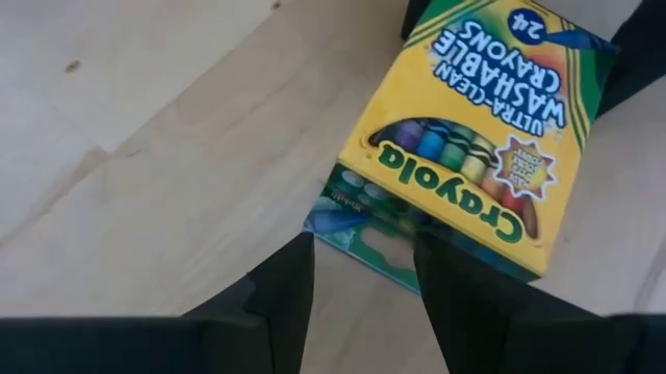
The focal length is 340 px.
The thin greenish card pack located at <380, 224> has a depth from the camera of 11.5cm.
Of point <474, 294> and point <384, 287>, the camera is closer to point <474, 294>.
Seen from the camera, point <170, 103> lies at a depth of 12.3cm.
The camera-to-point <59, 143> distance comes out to 11.4cm.
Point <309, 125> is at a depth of 12.7cm.
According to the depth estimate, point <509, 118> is 10.8cm from the camera.
